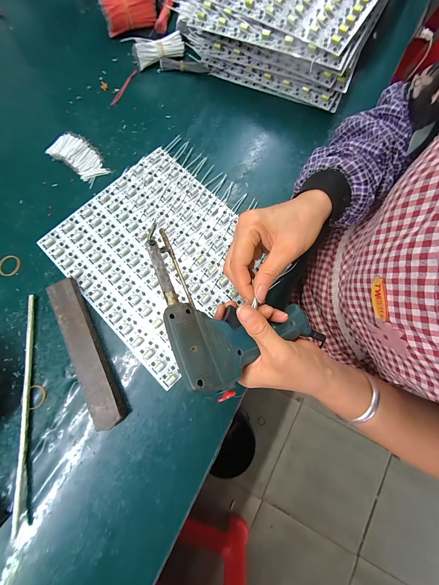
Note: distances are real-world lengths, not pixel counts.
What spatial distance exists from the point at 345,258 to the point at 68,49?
645 mm

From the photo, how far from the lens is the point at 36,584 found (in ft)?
0.788

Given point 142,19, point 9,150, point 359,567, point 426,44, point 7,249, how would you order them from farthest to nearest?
point 359,567 > point 426,44 > point 142,19 > point 9,150 > point 7,249

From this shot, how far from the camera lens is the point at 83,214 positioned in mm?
336

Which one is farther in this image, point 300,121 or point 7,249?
point 300,121

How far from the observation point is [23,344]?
0.972 ft

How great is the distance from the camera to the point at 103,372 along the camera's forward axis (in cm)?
27.3

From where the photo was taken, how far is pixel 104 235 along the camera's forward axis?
0.328 m

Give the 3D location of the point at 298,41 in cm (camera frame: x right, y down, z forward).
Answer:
(11.3, -35.9, 31.4)

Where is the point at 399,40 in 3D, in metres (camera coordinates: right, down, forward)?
(0.354, -0.495, 0.431)

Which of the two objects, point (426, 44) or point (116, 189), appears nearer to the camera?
point (116, 189)

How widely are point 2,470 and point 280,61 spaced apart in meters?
0.688

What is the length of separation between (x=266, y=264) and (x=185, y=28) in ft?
1.581

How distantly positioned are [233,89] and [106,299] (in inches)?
16.85

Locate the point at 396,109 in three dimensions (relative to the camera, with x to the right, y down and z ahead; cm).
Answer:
(20.4, -21.2, 25.4)

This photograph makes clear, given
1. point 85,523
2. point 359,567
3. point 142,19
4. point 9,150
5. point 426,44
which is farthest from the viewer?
point 359,567

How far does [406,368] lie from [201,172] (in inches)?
14.50

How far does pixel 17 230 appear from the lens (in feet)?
1.089

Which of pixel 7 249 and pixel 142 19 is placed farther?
pixel 142 19

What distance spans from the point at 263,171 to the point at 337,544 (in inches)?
53.03

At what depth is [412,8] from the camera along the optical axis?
1.406ft

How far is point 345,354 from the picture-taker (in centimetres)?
33.8

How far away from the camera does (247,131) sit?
14.60 inches
